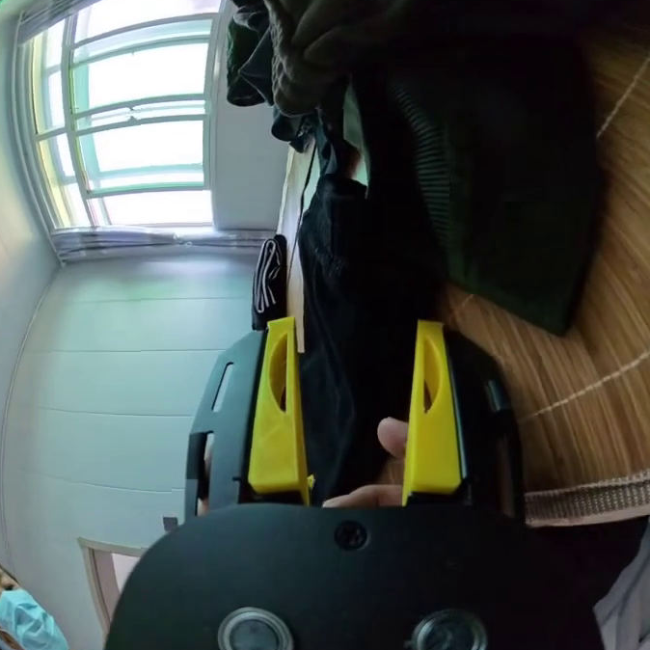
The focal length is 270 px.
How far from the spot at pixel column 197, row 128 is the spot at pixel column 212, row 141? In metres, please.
0.434 m
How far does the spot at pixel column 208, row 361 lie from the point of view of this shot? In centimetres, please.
343.5 cm
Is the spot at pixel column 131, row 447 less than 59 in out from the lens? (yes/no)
No
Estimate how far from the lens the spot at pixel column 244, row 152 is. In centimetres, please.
314.6 cm
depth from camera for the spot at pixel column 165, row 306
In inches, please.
150.3 in
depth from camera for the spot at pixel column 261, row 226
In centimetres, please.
428.1 cm
